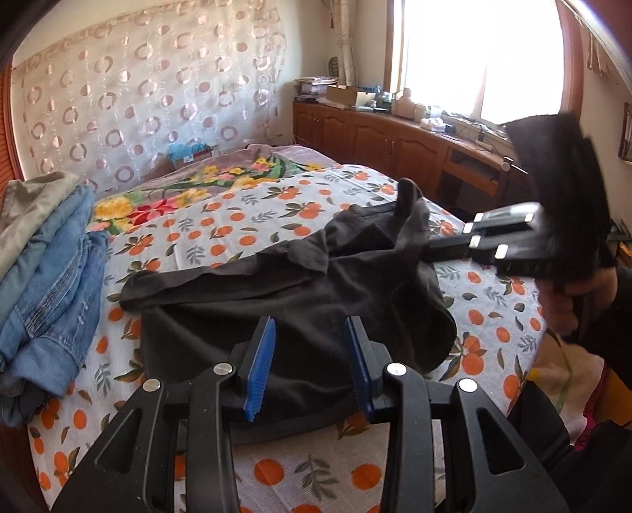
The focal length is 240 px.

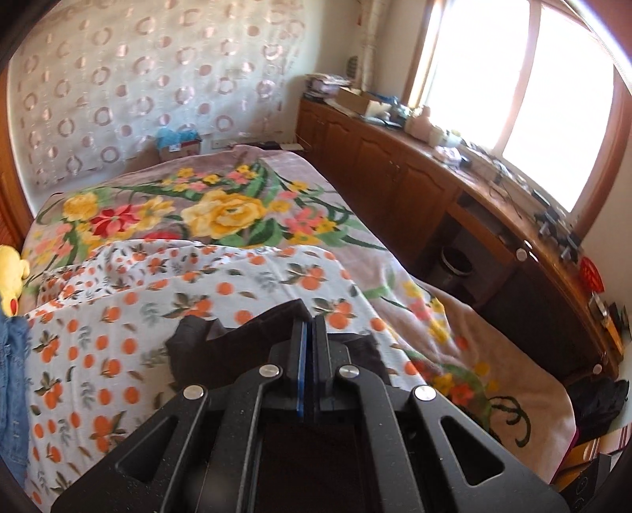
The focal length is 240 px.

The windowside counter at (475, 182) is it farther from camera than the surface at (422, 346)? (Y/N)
Y
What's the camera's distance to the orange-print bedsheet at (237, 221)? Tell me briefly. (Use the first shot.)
Around 31.4 cm.
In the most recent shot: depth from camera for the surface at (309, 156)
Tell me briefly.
183.3 cm from the camera.
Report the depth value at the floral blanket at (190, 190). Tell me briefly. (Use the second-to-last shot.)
The floral blanket at (190, 190) sits about 93.3 cm away.
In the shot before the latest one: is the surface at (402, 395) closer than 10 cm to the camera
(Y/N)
Y
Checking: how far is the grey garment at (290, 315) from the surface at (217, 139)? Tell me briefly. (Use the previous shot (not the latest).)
Somewhere around 196.5 cm.
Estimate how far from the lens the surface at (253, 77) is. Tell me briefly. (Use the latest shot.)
Approximately 134.1 cm.
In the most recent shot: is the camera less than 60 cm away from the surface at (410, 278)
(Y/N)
N
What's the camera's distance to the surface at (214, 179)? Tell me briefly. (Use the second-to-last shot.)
100.4 cm.
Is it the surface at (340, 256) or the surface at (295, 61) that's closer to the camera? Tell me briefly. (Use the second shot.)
The surface at (340, 256) is nearer the lens.
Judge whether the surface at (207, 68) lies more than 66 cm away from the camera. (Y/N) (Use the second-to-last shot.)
Y
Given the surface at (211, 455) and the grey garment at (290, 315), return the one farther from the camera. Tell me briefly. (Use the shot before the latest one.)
I'd go with the grey garment at (290, 315).
